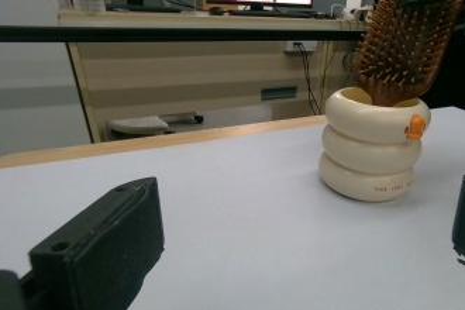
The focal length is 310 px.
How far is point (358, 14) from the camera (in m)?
1.624
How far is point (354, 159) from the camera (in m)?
0.295
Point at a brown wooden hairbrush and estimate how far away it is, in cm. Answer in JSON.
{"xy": [402, 48], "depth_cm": 29.3}
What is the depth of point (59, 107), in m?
1.175
